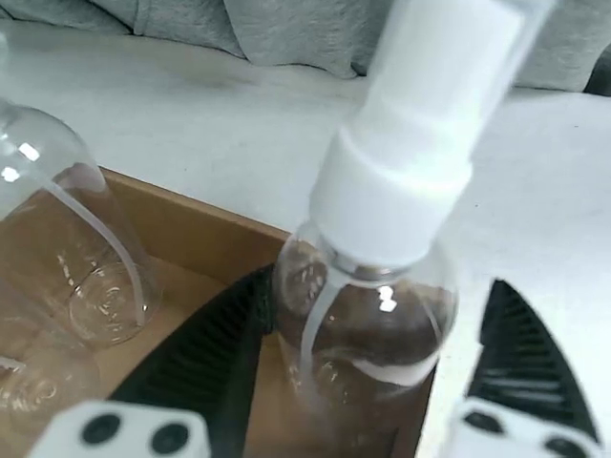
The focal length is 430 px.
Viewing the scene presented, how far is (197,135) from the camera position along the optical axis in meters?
0.264

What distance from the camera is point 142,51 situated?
1.056ft

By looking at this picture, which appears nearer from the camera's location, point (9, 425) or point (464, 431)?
point (464, 431)

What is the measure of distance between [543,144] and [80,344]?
263 mm

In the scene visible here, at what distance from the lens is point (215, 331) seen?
0.339 feet

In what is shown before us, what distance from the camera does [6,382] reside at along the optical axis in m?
0.169

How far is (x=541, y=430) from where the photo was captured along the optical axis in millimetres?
73

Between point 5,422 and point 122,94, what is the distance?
20.9 cm

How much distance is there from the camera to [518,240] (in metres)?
0.211

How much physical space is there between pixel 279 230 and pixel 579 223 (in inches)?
6.27

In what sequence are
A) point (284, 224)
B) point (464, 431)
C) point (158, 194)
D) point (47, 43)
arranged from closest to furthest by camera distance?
point (464, 431) → point (158, 194) → point (284, 224) → point (47, 43)

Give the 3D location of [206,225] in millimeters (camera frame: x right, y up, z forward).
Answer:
(-40, 1, 161)

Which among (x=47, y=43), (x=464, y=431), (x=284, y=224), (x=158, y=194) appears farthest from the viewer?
(x=47, y=43)

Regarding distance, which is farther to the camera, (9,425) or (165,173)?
(165,173)

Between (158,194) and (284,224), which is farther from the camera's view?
(284,224)

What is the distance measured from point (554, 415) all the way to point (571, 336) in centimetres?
12.1

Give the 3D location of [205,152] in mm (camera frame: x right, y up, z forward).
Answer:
(-64, 46, 255)

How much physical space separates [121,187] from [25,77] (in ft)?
0.697

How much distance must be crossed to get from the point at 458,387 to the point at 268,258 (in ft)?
0.290

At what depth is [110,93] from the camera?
11.46 inches

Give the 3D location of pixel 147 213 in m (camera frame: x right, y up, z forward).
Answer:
(-0.065, 0.006, 0.169)

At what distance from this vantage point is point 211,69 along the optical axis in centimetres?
30.5

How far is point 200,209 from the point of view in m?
0.156
